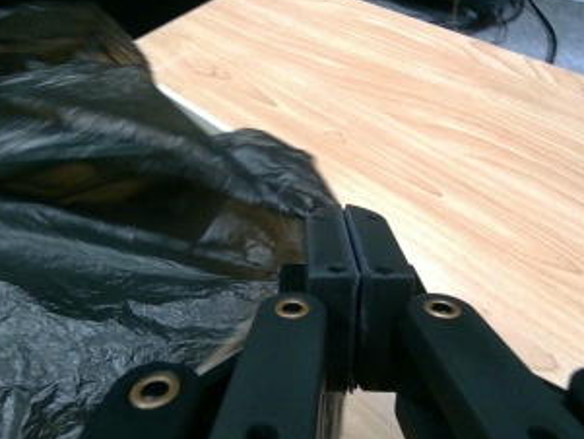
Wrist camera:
**Question:** Which is more close to camera, pixel (534, 84) or pixel (540, 321)? Use a full sentence.
**Answer:** Comparing pixel (534, 84) and pixel (540, 321), the smaller distance from the camera belongs to pixel (540, 321).

**Question:** How far into the scene is pixel (472, 121), counting from the camera in centimetres? No need to be exact. Use a full sentence.
**Answer:** The distance between the lens and pixel (472, 121) is 34 centimeters.

**Question:** Need depth of pixel (420, 129) from the camera. [centimetres] No need to be exact. Use a full sentence.
**Answer:** Along the camera's viewing axis, pixel (420, 129) is 35 centimeters out.

**Question:** Say whether pixel (453, 288) sits closer to the lens than pixel (528, 92) does.
**Answer:** yes

**Question:** What's the z-distance of pixel (251, 109) from the camera in centimetres? No need to be exact. Use a full sentence.
**Answer:** The camera is separated from pixel (251, 109) by 40 centimeters.

**Question:** If you stretched a string from pixel (453, 288) straight to pixel (534, 84), how long would it be in centimetres? No need to be exact. Use a full sentence.
**Answer:** Taking depth into account, pixel (453, 288) and pixel (534, 84) are 22 centimeters apart.

